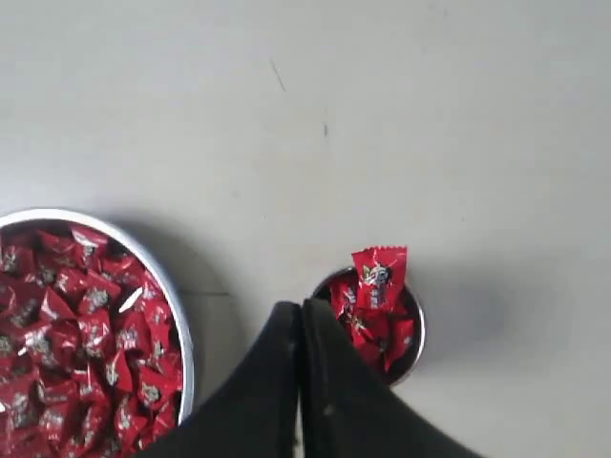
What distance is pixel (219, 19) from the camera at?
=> Around 38.2 centimeters
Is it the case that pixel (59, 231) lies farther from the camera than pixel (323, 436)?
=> Yes
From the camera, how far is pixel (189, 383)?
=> Around 30.7 centimeters
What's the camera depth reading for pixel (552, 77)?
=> Around 33.4 centimeters
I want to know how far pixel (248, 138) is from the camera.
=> Around 36.4 centimeters
